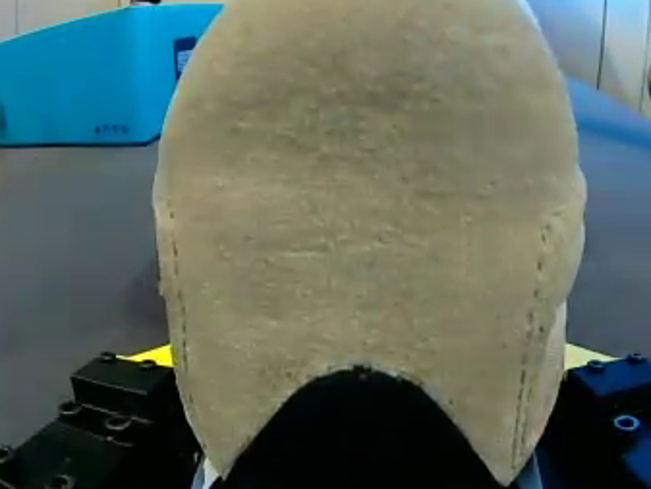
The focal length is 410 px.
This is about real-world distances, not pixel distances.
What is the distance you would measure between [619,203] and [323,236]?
276 mm

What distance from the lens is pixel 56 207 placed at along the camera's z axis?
0.870ft

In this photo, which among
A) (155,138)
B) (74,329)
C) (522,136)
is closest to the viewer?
(522,136)

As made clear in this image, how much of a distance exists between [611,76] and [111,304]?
2.336 m

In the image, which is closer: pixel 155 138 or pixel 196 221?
pixel 196 221

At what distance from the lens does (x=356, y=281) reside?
57mm

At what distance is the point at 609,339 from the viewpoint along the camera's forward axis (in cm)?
13.8

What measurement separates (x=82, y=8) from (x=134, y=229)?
238.4 centimetres

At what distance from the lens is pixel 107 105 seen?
36.6cm

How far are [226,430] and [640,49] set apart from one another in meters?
2.392

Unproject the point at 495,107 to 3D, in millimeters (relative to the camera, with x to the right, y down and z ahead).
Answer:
(23, -18, 50)

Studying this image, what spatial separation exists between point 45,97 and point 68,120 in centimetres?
4.7

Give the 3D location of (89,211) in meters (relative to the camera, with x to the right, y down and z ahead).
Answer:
(-0.171, -0.017, 0.260)

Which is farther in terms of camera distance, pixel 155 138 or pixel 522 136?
pixel 155 138

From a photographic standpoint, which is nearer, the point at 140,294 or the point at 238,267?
the point at 238,267

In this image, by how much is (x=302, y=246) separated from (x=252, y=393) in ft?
0.086

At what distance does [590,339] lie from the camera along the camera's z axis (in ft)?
0.462

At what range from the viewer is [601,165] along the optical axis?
0.298 m

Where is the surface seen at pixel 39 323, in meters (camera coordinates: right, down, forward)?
(-0.138, 0.044, 0.160)

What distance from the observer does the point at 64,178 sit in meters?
0.317

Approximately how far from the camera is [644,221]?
214 millimetres

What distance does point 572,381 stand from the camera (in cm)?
7.2

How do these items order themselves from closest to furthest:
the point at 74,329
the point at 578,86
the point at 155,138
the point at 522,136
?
the point at 522,136
the point at 74,329
the point at 155,138
the point at 578,86
